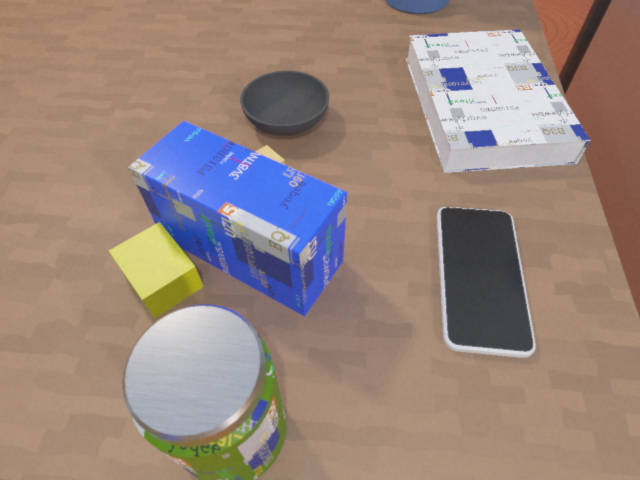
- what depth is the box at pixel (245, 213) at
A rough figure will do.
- 32 cm.
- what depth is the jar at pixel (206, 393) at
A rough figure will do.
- 21 cm.
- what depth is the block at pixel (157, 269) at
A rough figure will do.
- 36 cm.
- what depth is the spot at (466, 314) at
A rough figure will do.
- 36 cm.
